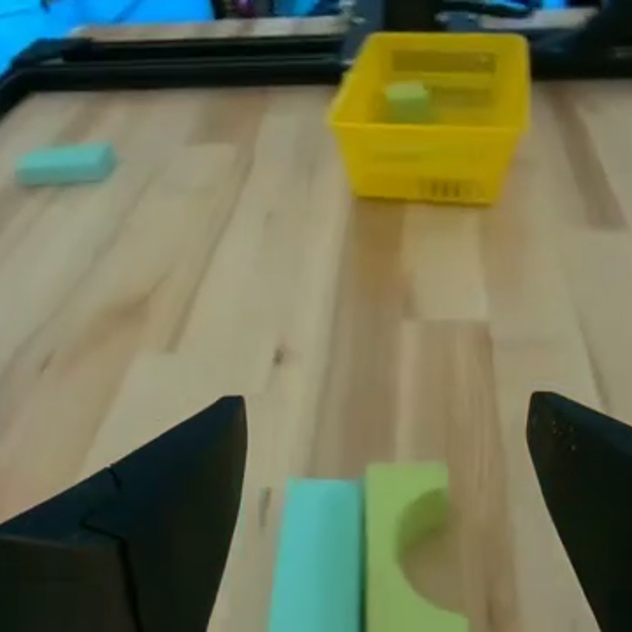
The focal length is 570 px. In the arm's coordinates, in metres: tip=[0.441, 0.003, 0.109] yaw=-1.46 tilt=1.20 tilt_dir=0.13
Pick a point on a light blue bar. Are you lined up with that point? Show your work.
Light blue bar: at (315, 553)
Where the gripper would land if lowered straight down: (384, 604)
Error right in the picture ≈ -0.022 m
Error up in the picture ≈ 0.023 m
Picture right, in the arm's axes = (cos(yaw), sin(yaw)) = (cos(-1.46), sin(-1.46)) = (0.111, -0.994)
Picture up, in the arm's axes = (-sin(yaw), cos(yaw)) = (0.994, 0.111)
Move = error right · picture right + error up · picture up = -0.022 · (0.111, -0.994) + 0.023 · (0.994, 0.111) = (0.020, 0.024) m
Target = tip + move = (0.441, 0.003) + (0.020, 0.024) = (0.461, 0.027) m
Distance to move = √(0.020² + 0.024²) = 0.031 m
Lined up (within 0.02 m)? 0.031 ≥ 0.02, so no
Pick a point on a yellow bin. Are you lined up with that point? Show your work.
Yellow bin: at (434, 88)
Where the gripper would land if lowered straight down: (384, 604)
Error right in the picture ≈ 0.063 m
Error up in the picture ≈ 0.381 m
Picture right, in the arm's axes = (cos(yaw), sin(yaw)) = (cos(-1.46), sin(-1.46)) = (0.111, -0.994)
Picture up, in the arm's axes = (-sin(yaw), cos(yaw)) = (0.994, 0.111)
Move = error right · picture right + error up · picture up = 0.063 · (0.111, -0.994) + 0.381 · (0.994, 0.111) = (0.386, -0.020) m
Target = tip + move = (0.441, 0.003) + (0.386, -0.020) = (0.827, -0.017) m
Distance to move = √(0.386² + (-0.020)²) = 0.387 m
Lined up (within 0.02 m)? 0.387 ≥ 0.02, so no
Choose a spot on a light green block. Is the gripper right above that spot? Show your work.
Light green block: at (402, 534)
Where the gripper would land if lowered straight down: (384, 604)
Error right in the picture ≈ 0.007 m
Error up in the picture ≈ 0.023 m
Picture right, in the arm's axes = (cos(yaw), sin(yaw)) = (cos(-1.46), sin(-1.46)) = (0.111, -0.994)
Picture up, in the arm's axes = (-sin(yaw), cos(yaw)) = (0.994, 0.111)
Move = error right · picture right + error up · picture up = 0.007 · (0.111, -0.994) + 0.023 · (0.994, 0.111) = (0.024, -0.004) m
Target = tip + move = (0.441, 0.003) + (0.024, -0.004) = (0.465, -0.001) m
Distance to move = √(0.024² + (-0.004)²) = 0.024 m
Lined up (within 0.02 m)? 0.024 ≥ 0.02, so no
